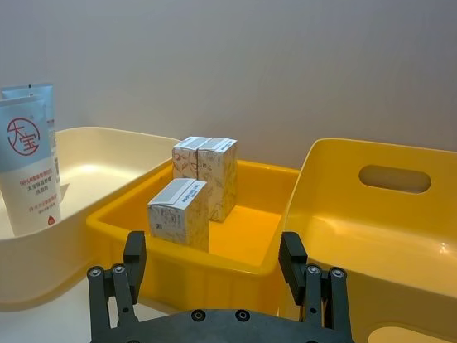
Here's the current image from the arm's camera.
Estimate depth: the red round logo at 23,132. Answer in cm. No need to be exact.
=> 32 centimetres
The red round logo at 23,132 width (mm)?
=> 33 millimetres
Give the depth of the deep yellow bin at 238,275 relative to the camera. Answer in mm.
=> 244 millimetres
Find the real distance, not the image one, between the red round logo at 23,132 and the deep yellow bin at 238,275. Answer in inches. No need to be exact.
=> 10 inches
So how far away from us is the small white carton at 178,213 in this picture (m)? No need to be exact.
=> 0.27 metres
